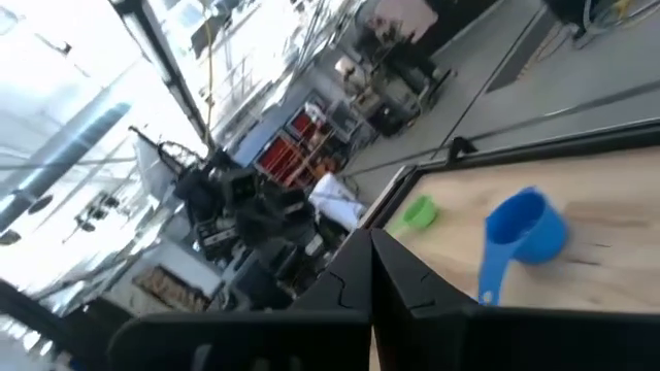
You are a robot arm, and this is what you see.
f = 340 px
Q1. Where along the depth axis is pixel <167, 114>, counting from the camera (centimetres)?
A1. 434.6

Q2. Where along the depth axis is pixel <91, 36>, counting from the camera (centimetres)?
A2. 321.7

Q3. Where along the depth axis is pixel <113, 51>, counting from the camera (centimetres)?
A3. 349.0

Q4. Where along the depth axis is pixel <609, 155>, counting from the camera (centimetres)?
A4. 38.3

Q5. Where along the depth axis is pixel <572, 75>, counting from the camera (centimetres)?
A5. 243.8

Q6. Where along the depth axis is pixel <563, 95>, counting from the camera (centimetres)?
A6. 235.2

